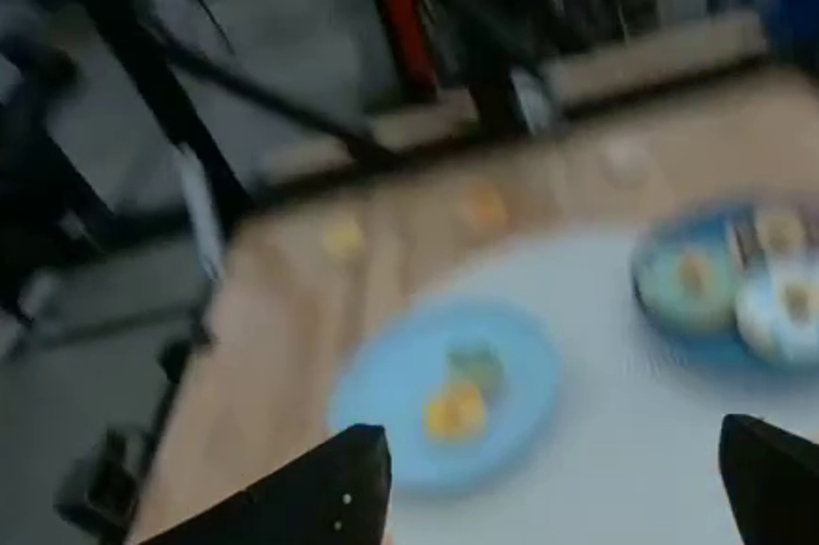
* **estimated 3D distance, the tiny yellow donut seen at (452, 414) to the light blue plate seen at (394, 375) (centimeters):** 8.5
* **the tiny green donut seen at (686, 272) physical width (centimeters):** 7.0
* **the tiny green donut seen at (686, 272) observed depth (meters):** 0.466
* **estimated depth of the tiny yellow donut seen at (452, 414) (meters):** 0.449
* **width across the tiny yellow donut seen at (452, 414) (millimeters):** 47
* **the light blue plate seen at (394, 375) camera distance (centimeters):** 51.0
